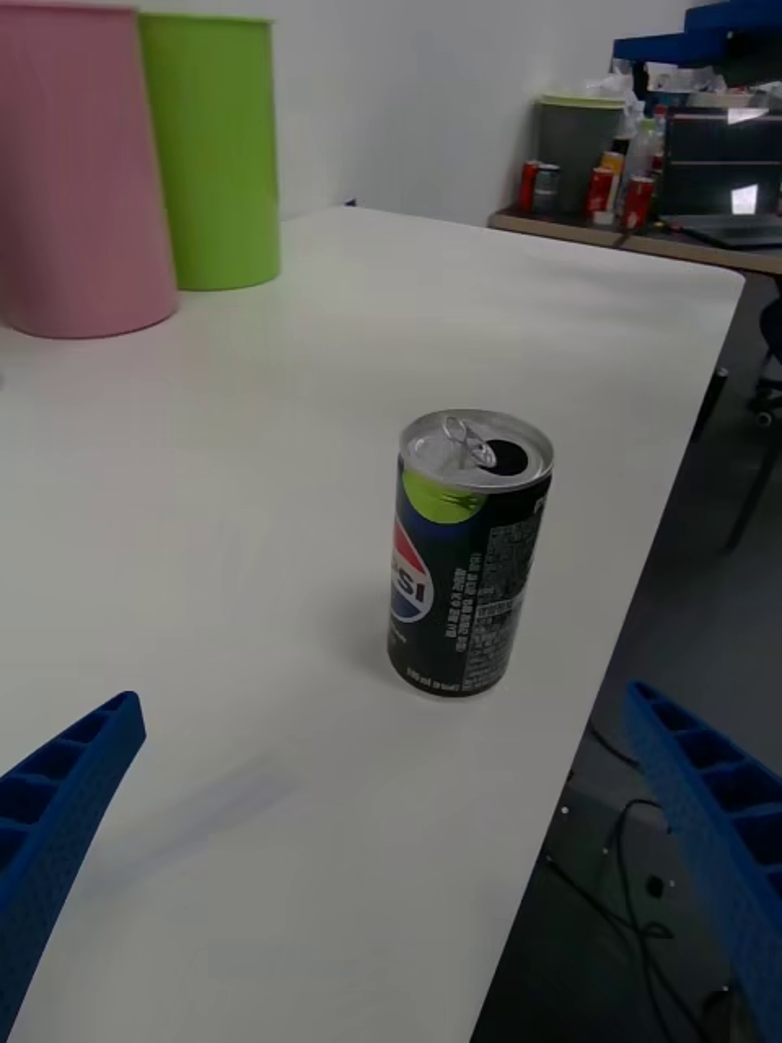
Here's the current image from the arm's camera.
Question: For a 12 cm opening, is the can narrow enough? Reply YES or NO.
Answer: YES

Question: Check the length of the can.
Answer: approximately 11.2 cm

Question: please estimate depth for the can
Answer: approximately 21.1 cm

